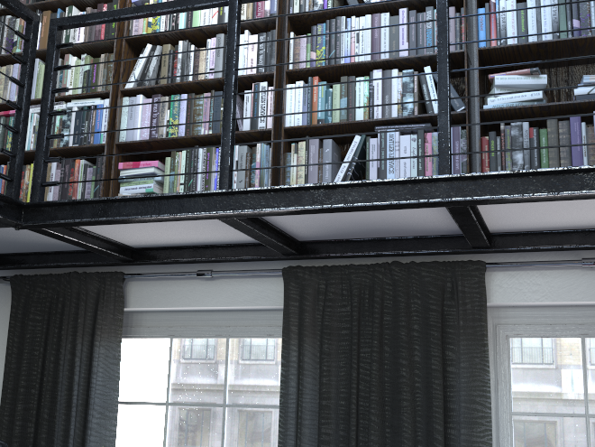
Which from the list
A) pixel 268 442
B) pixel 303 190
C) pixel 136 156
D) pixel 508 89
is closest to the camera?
pixel 303 190

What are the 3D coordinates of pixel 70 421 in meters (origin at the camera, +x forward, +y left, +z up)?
(3.96, 1.12, -0.97)

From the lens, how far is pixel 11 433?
405cm

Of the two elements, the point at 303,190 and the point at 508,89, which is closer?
the point at 303,190

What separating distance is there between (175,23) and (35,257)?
4.76ft

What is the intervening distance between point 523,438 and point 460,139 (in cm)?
133

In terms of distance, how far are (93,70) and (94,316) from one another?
1276 millimetres

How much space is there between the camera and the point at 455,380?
11.2 feet

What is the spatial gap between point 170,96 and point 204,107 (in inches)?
8.0

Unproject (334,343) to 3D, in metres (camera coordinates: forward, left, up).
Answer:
(3.60, -0.17, -0.54)

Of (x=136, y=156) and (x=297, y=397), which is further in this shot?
(x=136, y=156)

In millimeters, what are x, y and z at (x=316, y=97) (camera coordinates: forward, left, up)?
(3732, -91, 587)

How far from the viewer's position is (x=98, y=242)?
3.83 m

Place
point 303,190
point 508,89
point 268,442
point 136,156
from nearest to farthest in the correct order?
1. point 303,190
2. point 508,89
3. point 268,442
4. point 136,156

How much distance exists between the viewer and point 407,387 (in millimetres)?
3426

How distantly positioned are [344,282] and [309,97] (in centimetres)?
87

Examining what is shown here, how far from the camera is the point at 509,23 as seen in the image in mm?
3486

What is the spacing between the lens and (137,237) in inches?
151

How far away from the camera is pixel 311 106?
3.73m

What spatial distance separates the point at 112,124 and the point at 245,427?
65.4 inches

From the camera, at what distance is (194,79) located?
3.98m

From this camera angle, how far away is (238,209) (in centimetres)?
299

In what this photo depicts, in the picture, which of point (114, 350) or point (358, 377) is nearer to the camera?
point (358, 377)
